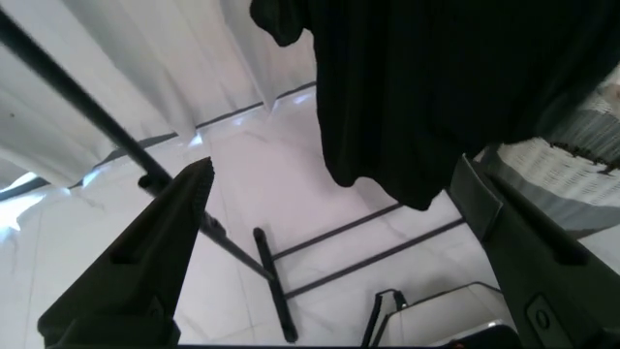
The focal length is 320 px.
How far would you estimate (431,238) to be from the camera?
3.611ft

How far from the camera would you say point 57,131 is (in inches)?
50.68

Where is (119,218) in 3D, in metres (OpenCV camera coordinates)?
(-0.806, 0.177, 1.320)

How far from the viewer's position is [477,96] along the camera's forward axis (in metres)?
0.408

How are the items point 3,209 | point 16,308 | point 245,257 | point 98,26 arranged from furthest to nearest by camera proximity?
point 3,209, point 16,308, point 98,26, point 245,257

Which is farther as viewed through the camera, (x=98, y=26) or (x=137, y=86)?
(x=137, y=86)

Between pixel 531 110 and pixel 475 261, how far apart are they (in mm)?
804

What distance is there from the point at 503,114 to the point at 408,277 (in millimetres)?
767

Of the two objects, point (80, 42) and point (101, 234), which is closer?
point (80, 42)

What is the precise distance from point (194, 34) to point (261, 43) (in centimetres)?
25.7

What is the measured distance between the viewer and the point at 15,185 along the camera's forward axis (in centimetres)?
142.4

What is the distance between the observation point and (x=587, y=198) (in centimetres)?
74.0

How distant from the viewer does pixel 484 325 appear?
0.732 metres

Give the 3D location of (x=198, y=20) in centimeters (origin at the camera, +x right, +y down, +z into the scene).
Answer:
(-39.9, -56.1, 111.4)

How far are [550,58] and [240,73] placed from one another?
1201 millimetres

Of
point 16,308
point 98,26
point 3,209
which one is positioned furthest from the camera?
point 3,209

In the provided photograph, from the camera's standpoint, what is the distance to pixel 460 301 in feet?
2.535

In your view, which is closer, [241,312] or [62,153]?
[241,312]

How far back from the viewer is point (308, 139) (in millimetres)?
1385

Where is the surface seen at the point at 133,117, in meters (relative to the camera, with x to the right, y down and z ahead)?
(-0.778, -0.262, 1.371)

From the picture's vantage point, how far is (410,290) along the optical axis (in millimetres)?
1030

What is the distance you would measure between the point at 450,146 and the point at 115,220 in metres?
1.348

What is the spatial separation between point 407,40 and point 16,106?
4.698 feet
